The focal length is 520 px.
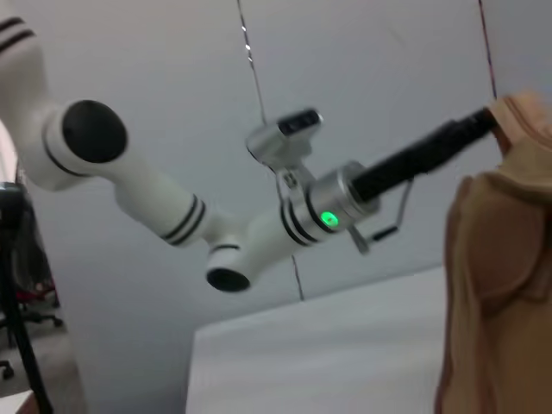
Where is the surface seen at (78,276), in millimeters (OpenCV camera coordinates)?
(-345, 116, 896)

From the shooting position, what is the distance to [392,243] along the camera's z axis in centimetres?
90.5

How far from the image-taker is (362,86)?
871mm

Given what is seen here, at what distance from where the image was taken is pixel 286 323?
827 millimetres

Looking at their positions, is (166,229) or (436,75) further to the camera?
(436,75)

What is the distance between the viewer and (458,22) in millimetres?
880

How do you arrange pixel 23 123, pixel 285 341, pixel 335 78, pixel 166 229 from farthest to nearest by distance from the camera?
pixel 335 78 → pixel 285 341 → pixel 166 229 → pixel 23 123

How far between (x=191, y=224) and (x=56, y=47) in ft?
1.440

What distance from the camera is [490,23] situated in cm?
87.9

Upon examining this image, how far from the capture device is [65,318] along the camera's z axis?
0.894 metres

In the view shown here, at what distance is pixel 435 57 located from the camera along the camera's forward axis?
0.882m

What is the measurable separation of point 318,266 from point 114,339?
1.235ft

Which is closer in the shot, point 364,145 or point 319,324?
point 319,324

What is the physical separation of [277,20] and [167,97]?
0.215 metres

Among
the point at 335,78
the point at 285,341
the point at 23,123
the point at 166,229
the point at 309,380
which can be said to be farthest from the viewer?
the point at 335,78

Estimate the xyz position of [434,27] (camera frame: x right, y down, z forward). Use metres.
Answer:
(0.253, -0.301, 0.876)

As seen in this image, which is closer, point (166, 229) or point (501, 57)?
point (166, 229)

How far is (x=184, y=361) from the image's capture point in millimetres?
926

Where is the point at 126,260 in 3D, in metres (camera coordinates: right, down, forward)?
(-0.266, 0.090, 0.896)

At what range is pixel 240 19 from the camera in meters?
0.837

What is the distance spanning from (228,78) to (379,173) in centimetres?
43.4

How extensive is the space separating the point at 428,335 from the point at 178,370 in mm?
468

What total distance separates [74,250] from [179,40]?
390 mm
